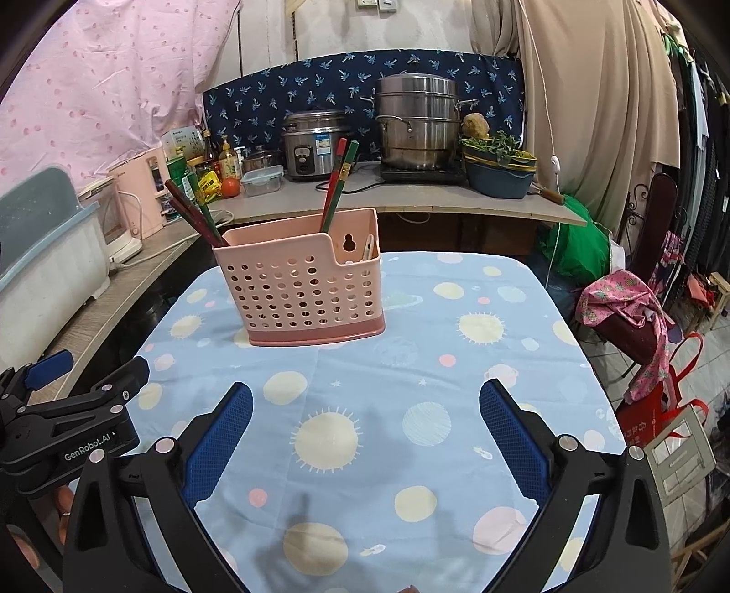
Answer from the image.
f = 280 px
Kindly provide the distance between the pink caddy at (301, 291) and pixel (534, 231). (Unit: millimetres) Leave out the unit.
826

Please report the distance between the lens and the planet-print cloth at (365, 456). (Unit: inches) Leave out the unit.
9.2

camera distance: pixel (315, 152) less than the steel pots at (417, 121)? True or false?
False.

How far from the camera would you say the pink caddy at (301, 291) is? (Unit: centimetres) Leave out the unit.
31.3

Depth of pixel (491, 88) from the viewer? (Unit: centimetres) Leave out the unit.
82.4

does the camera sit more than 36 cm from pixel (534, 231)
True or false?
True.

